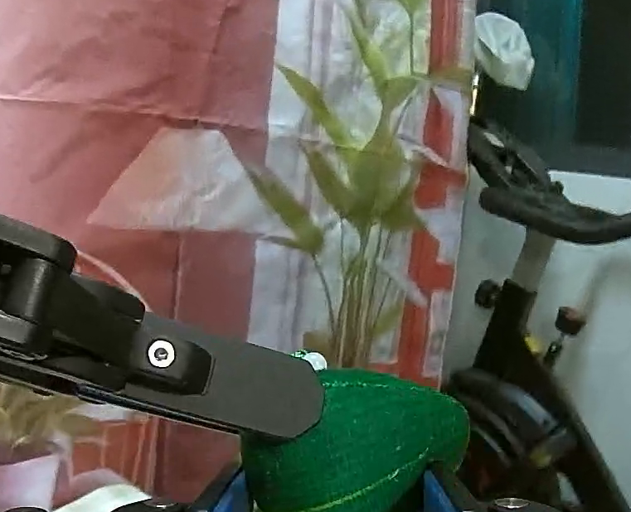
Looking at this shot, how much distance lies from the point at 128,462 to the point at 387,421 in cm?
68.5

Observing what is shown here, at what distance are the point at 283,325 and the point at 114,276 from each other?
25.3 centimetres

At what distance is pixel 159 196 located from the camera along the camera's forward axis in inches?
27.40

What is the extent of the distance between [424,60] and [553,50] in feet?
2.54

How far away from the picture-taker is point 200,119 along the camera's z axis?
715 millimetres

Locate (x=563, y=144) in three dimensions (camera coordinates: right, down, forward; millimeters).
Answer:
(616, -292, 1456)

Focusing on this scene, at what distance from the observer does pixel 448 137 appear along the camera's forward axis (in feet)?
3.19

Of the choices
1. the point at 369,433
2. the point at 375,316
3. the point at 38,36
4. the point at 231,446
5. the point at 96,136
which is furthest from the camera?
the point at 375,316

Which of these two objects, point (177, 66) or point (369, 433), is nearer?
point (369, 433)

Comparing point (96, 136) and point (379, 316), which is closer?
point (96, 136)

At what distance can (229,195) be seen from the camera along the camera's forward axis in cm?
75.4

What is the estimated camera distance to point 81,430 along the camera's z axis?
2.196 feet

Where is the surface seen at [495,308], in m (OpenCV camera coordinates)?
(0.325, 0.092, 1.088)

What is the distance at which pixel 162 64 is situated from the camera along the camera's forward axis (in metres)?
0.67

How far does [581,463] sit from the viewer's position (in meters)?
0.94

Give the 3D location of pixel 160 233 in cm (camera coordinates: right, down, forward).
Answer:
(-17.9, -2.8, 70.3)

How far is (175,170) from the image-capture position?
703 millimetres

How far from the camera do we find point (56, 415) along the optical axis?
0.65 meters

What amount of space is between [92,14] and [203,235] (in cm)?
29.5

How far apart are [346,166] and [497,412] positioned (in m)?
0.53

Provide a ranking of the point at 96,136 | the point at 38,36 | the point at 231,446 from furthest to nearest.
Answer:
the point at 231,446, the point at 96,136, the point at 38,36

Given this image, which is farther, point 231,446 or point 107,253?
point 231,446

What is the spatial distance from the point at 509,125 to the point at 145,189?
1.14m
